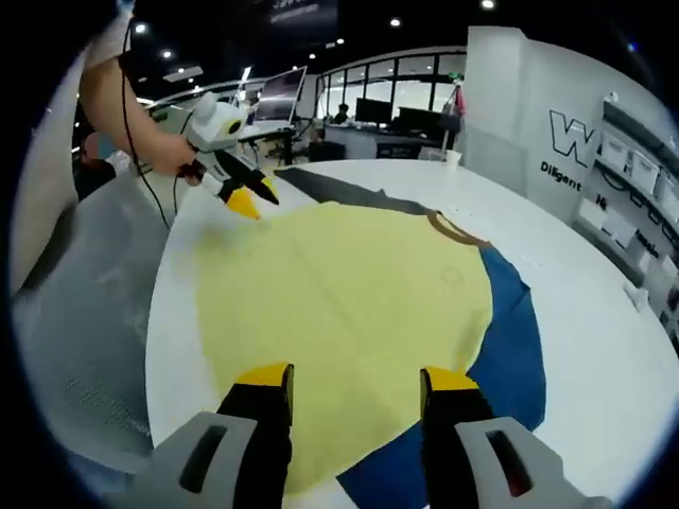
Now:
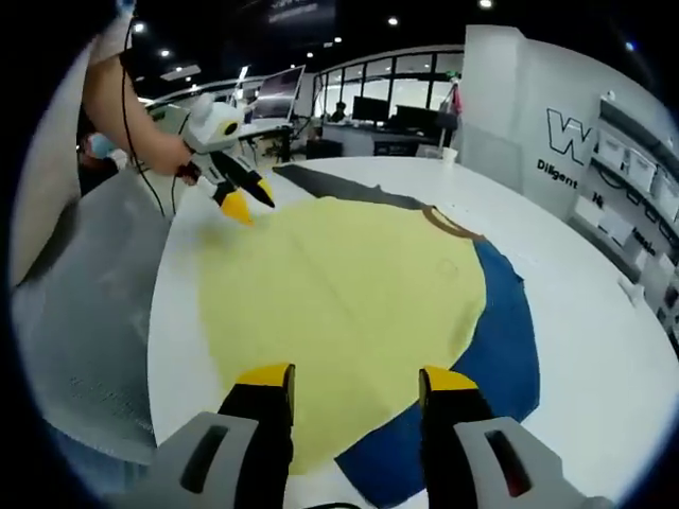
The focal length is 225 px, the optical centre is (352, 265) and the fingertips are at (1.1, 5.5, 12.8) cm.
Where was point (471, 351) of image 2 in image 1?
[477, 363]
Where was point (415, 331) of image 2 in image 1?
[420, 342]
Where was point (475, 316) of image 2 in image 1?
[482, 328]
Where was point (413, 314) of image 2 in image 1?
[418, 325]
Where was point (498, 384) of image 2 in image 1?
[504, 397]
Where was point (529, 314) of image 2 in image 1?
[536, 324]
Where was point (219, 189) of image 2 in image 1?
[224, 186]
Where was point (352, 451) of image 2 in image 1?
[356, 469]
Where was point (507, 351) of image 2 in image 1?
[514, 363]
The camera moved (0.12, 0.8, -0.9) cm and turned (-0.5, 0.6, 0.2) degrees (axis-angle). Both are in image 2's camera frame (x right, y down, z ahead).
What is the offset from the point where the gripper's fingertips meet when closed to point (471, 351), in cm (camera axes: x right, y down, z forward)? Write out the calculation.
Match in image 1: (477, 363)
Lens distortion: too large to triangulate
Depth by eye ~ 18.2 cm
Right of the camera ~ 11.4 cm
Down from the camera ~ 8.2 cm
Offset = (right, down, depth) - fingertips = (11.4, 8.2, 18.2) - (1.1, 5.5, 12.8) = (10.3, 2.7, 5.4) cm
Would closing now pinch that exact spot? no
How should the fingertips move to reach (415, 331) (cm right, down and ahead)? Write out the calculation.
Match in image 1: (420, 342)
Lens distortion: too large to triangulate
Depth by eye ~ 20.4 cm
Right of the camera ~ 6.1 cm
Down from the camera ~ 6.3 cm
Offset = (right, down, depth) - fingertips = (6.1, 6.3, 20.4) - (1.1, 5.5, 12.8) = (5.0, 0.8, 7.6) cm
Would closing now pinch that exact spot? no
